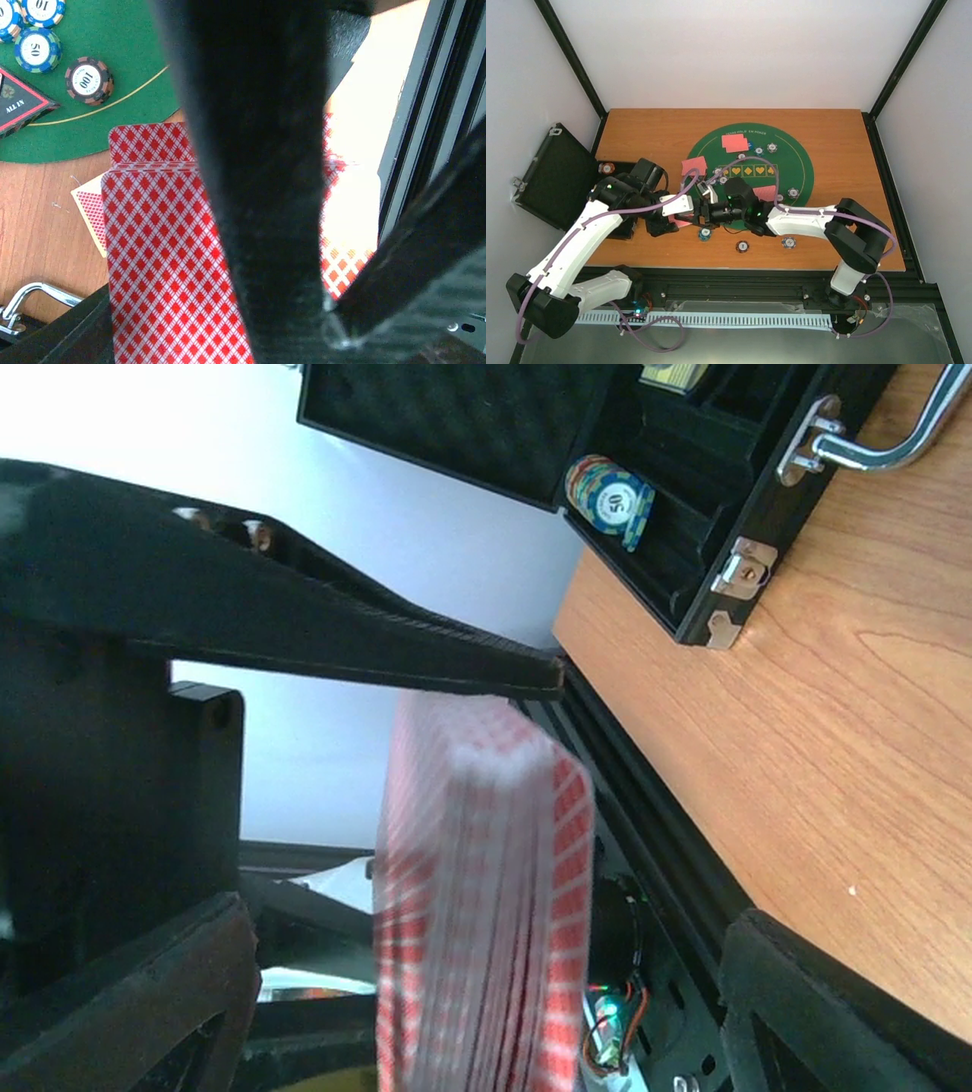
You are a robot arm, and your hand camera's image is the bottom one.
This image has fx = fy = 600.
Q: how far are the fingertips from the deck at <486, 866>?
~36 mm

